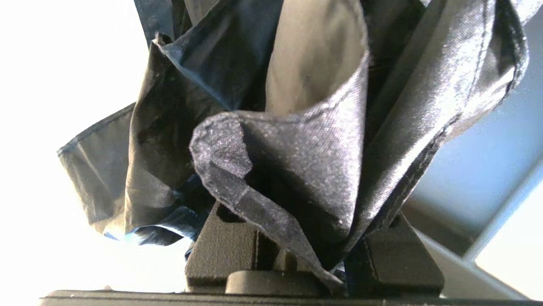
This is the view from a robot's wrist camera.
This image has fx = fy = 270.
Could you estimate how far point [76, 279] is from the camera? The camera is 67.7 cm from point [76, 279].
